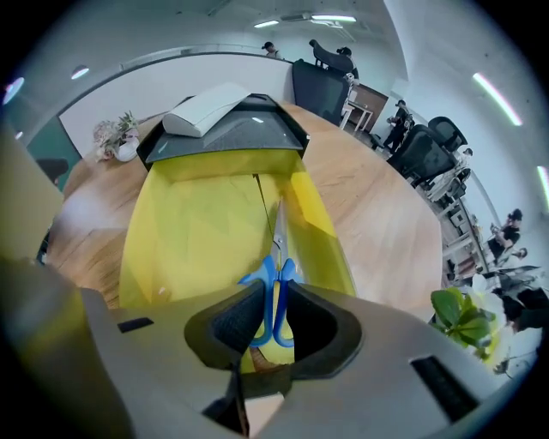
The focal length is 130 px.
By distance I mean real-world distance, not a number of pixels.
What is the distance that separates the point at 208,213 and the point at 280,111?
21.6cm

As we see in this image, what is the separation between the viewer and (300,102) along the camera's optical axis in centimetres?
61.8

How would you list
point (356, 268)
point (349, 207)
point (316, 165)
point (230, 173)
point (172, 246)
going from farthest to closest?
point (316, 165)
point (349, 207)
point (230, 173)
point (356, 268)
point (172, 246)

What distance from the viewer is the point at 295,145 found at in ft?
0.501

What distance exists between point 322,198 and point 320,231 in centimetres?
8.3

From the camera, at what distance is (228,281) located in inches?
4.56

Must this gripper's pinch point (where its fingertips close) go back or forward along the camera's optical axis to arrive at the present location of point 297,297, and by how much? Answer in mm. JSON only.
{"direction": "back", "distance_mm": 20}

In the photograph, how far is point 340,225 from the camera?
177 mm

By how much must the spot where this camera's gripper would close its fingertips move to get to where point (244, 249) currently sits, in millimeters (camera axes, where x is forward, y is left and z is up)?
(29, 27, 21)

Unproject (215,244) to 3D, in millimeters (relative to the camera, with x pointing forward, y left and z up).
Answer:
(131, 64, -27)

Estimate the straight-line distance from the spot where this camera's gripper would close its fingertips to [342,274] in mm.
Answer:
71

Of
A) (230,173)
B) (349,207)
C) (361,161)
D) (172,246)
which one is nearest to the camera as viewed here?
(172,246)

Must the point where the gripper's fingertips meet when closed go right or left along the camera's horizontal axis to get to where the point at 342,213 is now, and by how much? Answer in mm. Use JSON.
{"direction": "right", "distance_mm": 113}

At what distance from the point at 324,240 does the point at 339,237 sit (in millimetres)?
52

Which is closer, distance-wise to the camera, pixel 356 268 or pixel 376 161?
pixel 356 268

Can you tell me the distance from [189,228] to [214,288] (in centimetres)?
7.3

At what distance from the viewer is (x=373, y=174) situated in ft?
0.928

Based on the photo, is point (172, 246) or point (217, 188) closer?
point (172, 246)

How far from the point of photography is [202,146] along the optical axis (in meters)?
0.125

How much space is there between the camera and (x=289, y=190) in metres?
0.186

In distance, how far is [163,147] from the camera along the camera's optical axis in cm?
11.5

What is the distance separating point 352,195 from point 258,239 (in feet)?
0.626

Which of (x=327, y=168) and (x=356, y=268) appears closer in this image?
(x=356, y=268)

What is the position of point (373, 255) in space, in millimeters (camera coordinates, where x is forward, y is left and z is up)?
(162, -145, -53)

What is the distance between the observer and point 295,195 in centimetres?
17.9

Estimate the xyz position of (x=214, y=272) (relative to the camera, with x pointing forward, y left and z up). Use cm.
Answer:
(11.8, 6.0, -5.3)

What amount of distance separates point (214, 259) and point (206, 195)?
8.4cm
